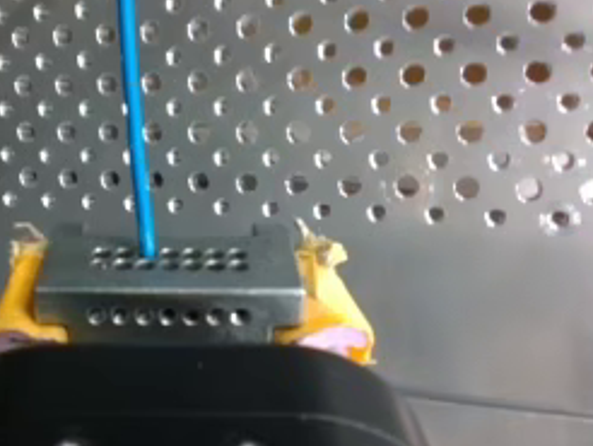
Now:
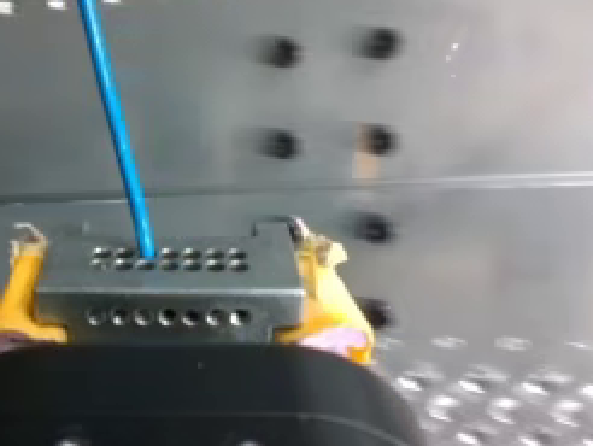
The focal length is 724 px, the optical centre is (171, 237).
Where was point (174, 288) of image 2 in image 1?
moved
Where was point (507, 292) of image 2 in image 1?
out of view
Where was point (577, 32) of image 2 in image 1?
out of view
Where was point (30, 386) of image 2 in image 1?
on the gripper
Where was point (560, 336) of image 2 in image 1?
out of view
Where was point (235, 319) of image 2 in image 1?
moved
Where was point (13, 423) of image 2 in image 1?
on the gripper
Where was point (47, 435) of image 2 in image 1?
on the gripper
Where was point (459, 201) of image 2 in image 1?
out of view
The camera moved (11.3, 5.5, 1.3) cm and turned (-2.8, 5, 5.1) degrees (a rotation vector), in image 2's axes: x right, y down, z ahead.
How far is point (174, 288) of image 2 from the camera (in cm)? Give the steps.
Same point in image 1: it moved, so can't triangulate
Depth by eye ≈ 11.3 cm
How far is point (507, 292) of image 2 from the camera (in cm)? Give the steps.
Same point in image 1: out of view, so can't triangulate
Depth by eye ≈ 24.2 cm
